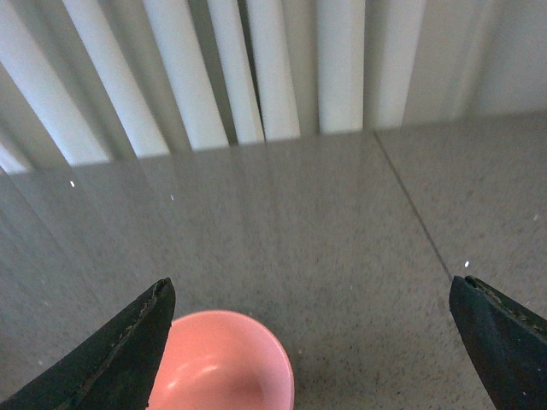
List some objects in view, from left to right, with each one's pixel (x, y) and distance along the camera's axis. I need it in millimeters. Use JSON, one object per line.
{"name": "white vertical blind", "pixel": [13, 161], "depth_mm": 592}
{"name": "white vertical blind", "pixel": [27, 65], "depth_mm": 481}
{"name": "white vertical blind", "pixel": [142, 131], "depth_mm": 563}
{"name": "white vertical blind", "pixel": [171, 23], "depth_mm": 453}
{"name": "pink plate", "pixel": [215, 360], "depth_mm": 304}
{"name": "white vertical blind", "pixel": [225, 14], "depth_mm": 452}
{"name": "white vertical blind", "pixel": [278, 104], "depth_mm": 543}
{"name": "white vertical blind", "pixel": [341, 23], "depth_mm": 470}
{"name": "white vertical blind", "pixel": [394, 28], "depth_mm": 487}
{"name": "white vertical blind", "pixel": [514, 77], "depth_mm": 556}

